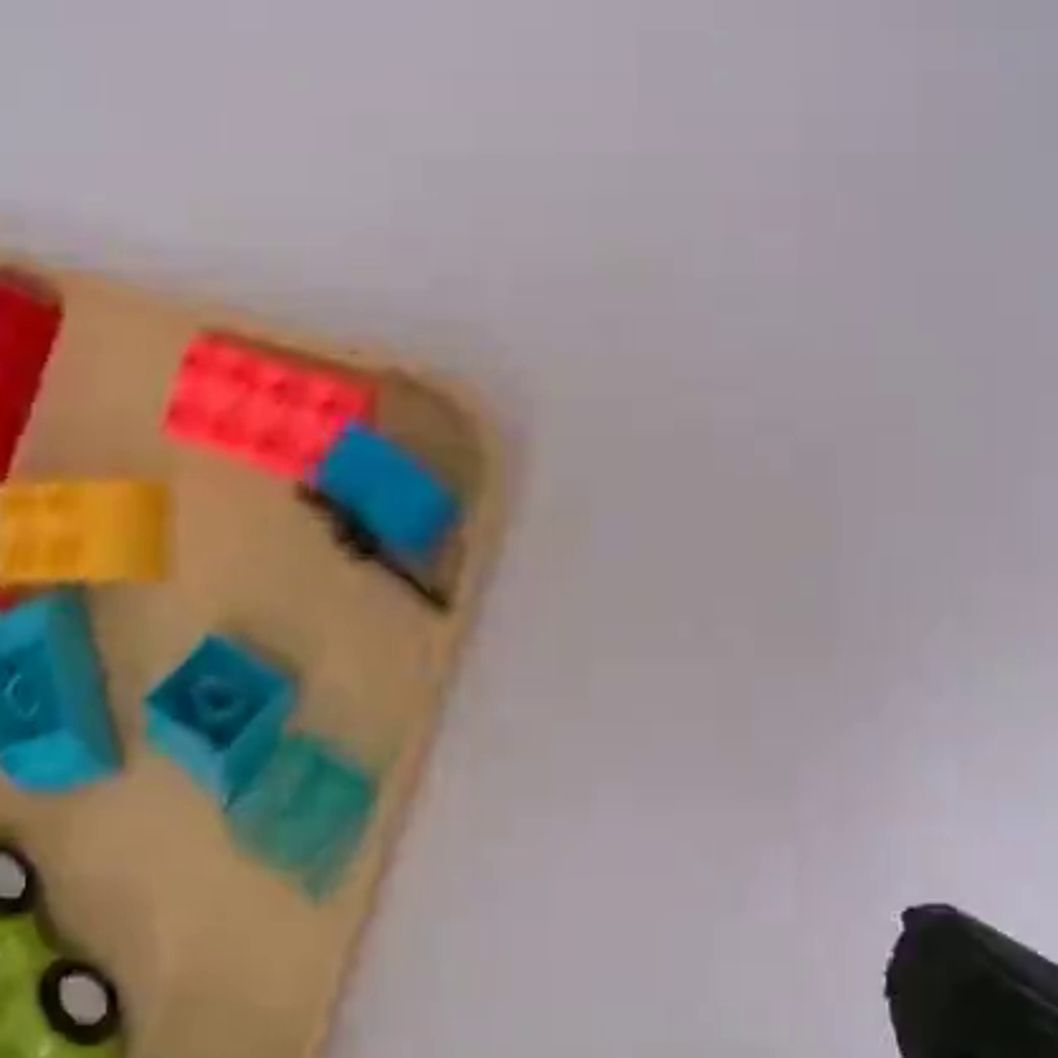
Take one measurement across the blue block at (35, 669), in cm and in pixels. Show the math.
True size ≈ 5.9 cm
Endpoints: (18, 606), (68, 787)
Size in pixels = √((68 - 18)² + (787 - 606)²) = 188 px
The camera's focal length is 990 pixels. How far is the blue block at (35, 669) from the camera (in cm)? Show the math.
Depth = focal length × true size / size in pixels = 990 × 5.9 / 188 = 31.1 cm
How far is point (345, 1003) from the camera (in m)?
0.301
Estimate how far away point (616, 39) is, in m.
0.273
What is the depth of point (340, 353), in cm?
28.8
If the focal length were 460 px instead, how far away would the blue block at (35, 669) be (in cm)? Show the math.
Depth = focal length × true size / size in pixels = 460 × 5.9 / 188 = 14.4 cm
